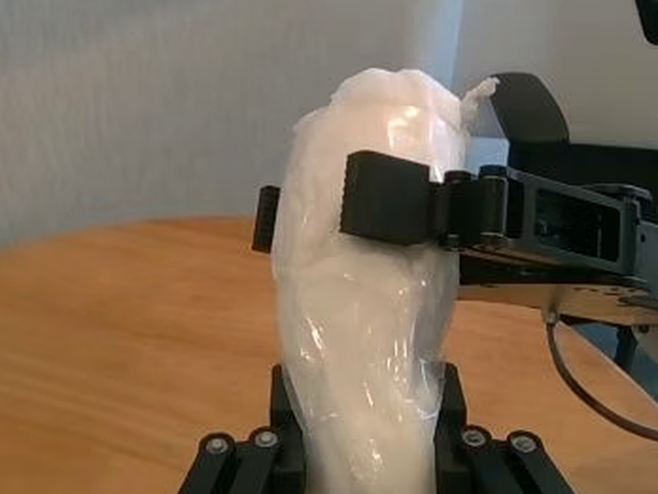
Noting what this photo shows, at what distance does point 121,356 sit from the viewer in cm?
47.0

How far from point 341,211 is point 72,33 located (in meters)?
0.493

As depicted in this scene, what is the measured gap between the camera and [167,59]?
0.680m

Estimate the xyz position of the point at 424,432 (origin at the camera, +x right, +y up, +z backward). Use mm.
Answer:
(19, -36, -150)

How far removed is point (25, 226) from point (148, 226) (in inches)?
4.42

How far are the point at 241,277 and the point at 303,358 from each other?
14.91 inches

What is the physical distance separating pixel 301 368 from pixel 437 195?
0.047 meters

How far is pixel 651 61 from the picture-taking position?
1.141 m

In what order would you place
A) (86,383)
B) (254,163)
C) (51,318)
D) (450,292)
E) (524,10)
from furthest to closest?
(524,10) > (254,163) > (51,318) > (86,383) > (450,292)

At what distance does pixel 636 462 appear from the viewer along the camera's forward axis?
0.406 metres

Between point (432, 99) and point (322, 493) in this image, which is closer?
point (322, 493)

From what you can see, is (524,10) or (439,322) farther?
(524,10)

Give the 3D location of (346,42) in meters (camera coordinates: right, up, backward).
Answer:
(0.024, 0.269, -0.956)

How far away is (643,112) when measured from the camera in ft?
3.903

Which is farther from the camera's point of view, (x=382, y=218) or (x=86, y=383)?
(x=86, y=383)

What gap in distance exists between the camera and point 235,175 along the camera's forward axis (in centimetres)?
84.3

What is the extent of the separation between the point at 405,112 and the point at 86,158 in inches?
20.14

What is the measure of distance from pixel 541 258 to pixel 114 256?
1.417 ft

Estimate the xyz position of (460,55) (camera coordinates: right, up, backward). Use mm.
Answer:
(226, 329, -1252)

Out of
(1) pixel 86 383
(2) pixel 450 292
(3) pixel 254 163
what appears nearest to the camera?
(2) pixel 450 292

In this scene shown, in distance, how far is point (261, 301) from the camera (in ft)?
1.674

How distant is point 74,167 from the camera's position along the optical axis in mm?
629

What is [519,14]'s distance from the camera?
3.865 feet
